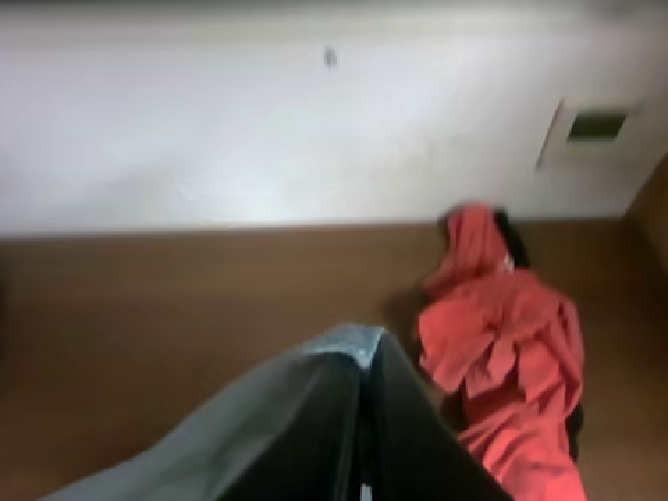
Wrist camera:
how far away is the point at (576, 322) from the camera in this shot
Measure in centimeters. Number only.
66.2
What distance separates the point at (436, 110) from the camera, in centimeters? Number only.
66.1
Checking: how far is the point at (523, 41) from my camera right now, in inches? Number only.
22.6
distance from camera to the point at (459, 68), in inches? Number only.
23.9
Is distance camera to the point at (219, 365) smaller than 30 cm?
No.
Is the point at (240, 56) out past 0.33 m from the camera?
Yes.
